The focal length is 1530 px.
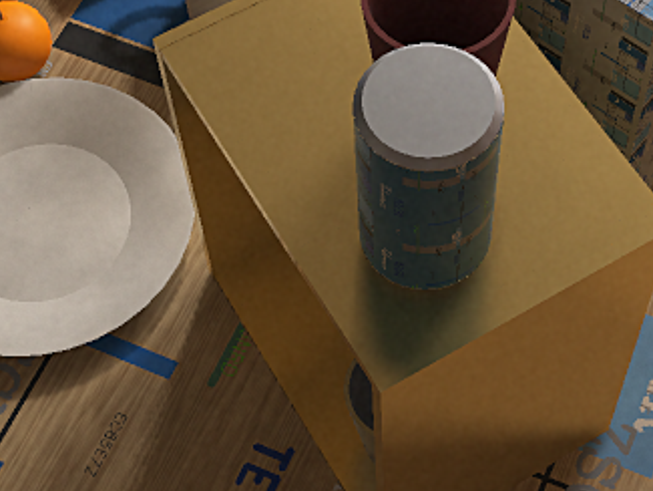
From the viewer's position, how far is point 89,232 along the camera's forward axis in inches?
42.94

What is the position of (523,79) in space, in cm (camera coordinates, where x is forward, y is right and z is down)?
(80.9, 10.5, -8.8)

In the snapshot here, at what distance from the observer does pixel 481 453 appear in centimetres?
89.5

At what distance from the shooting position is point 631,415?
1.012 m

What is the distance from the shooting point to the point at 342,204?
0.778 metres

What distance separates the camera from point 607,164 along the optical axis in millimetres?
782

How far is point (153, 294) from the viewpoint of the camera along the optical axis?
1.047 metres

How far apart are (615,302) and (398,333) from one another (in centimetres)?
13.6

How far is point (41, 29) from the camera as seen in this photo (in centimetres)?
112.8

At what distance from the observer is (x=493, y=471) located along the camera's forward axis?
939 millimetres

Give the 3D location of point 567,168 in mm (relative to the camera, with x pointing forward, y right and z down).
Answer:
(782, 124, -40)

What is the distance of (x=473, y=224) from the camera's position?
70.4 cm

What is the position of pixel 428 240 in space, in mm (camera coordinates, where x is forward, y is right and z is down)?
(703, 47, -2)
